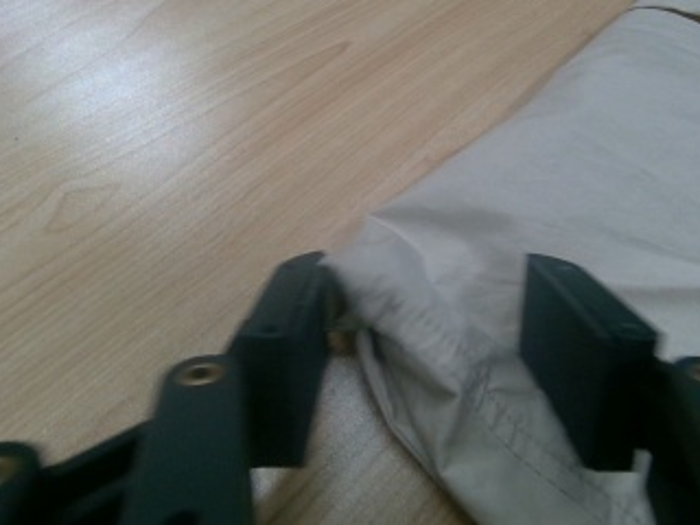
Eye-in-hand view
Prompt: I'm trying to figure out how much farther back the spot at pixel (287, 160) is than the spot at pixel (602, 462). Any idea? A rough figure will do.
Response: 3 inches.

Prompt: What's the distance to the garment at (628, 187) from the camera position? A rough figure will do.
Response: 4 inches.

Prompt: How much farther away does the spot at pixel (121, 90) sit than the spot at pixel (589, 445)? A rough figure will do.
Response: 3 inches.

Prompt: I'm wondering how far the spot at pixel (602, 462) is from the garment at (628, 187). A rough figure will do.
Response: 3 inches.

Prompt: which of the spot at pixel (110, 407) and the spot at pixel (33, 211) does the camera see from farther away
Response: The spot at pixel (33, 211).

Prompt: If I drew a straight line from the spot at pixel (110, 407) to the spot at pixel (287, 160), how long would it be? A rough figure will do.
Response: 3 inches.

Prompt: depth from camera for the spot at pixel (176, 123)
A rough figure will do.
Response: 6 inches.

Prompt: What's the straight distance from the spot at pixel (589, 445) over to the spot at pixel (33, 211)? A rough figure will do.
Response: 5 inches.

